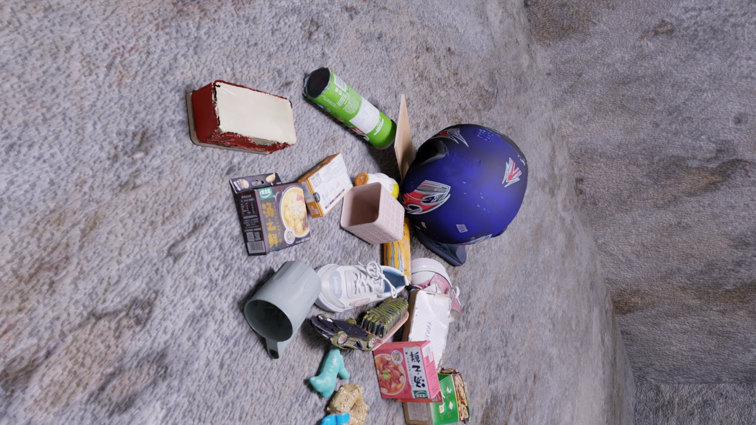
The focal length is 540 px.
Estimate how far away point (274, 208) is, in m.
0.856
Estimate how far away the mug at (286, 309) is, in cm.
85.4
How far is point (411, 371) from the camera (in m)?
1.045
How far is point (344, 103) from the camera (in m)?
1.074
